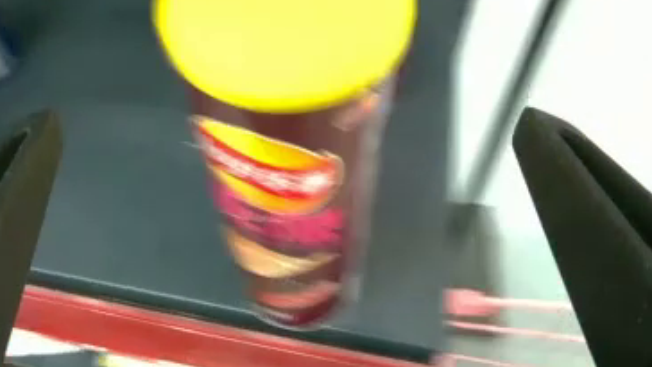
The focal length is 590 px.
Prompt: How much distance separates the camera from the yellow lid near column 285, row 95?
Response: 5.2 inches

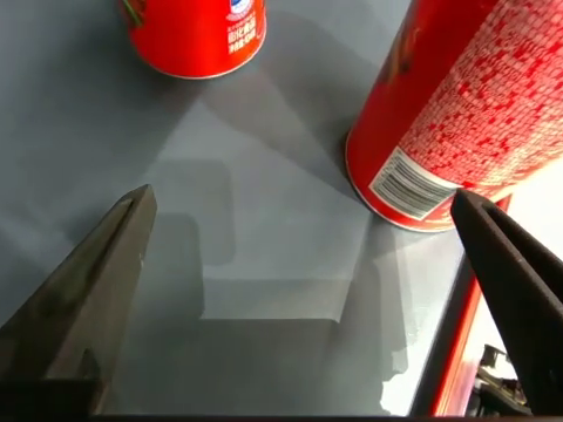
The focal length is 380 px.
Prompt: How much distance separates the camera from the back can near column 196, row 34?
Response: 6.3 inches

